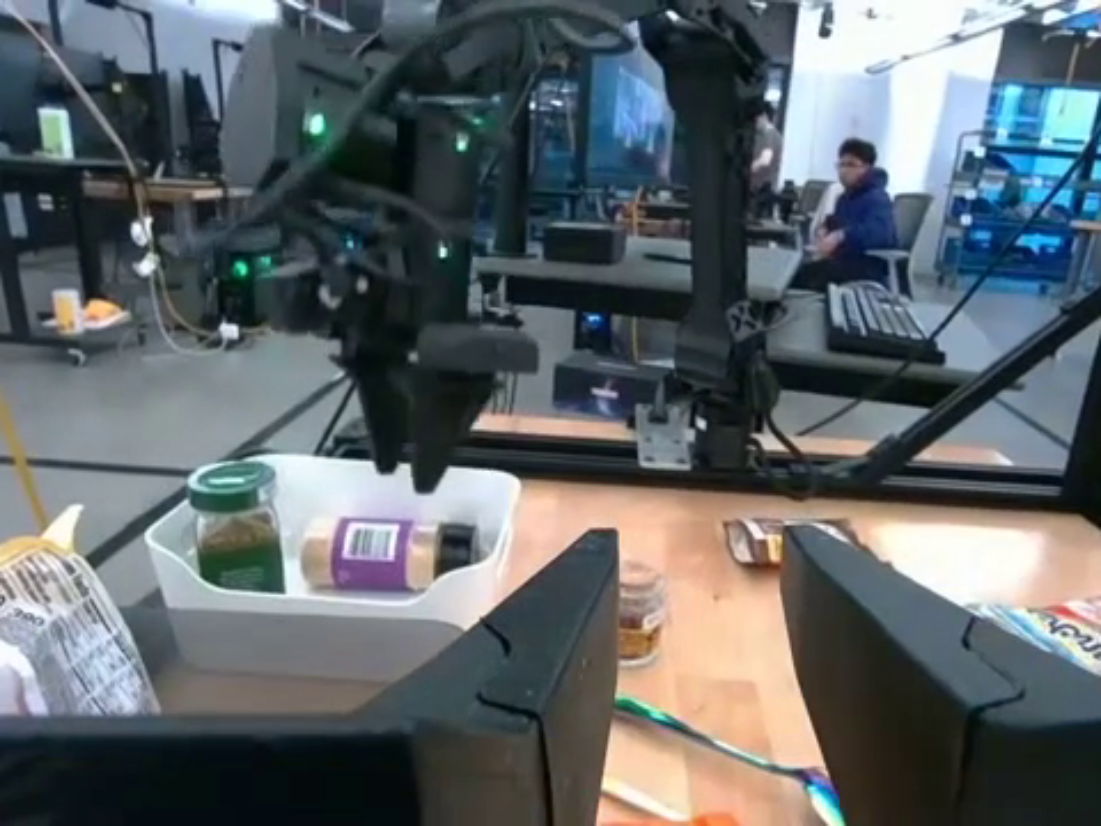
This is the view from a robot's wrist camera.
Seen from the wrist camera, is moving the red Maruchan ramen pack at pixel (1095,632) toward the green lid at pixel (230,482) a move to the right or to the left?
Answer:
Left
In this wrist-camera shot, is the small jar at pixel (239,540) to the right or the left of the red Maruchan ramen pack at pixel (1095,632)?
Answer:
Left
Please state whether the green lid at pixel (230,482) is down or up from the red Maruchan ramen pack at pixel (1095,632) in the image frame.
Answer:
Up
